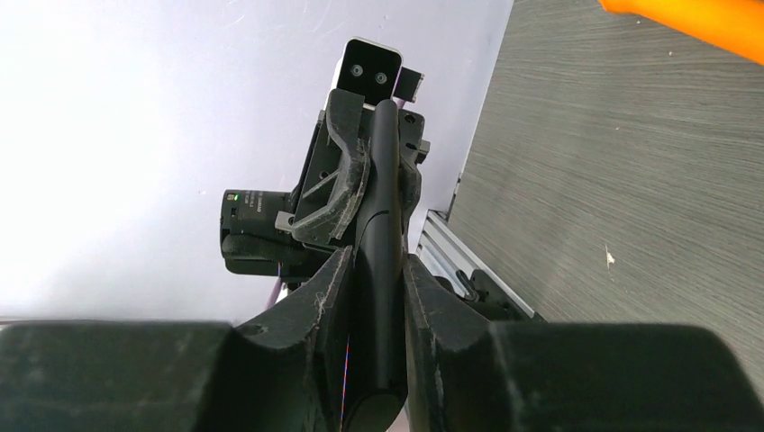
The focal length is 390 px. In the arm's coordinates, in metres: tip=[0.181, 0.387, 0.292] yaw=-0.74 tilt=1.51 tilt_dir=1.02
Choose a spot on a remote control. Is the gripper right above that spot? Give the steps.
Remote control: at (380, 206)
Where the gripper would land: right of the image
Gap right in the image ≈ 0.017 m, after correcting for the viewing angle (in raw pixels, the point is left of the landing spot)
Gap up in the image ≈ 0.014 m
Image right, in the arm's axes = (cos(yaw), sin(yaw)) = (cos(-0.74), sin(-0.74)) = (0.738, -0.674)
Image up, in the arm's axes = (-sin(yaw), cos(yaw)) = (0.674, 0.738)
Move = gap right × image right + gap up × image up = 0.017 × (0.738, -0.674) + 0.014 × (0.674, 0.738) = (0.022, -0.001) m
Target = tip + move = (0.181, 0.387) + (0.022, -0.001) = (0.203, 0.386) m
Length of the move = √(0.022² + (-0.001)²) = 0.022 m
Lined up (within 0.02 m)? 0.022 ≥ 0.02, so no
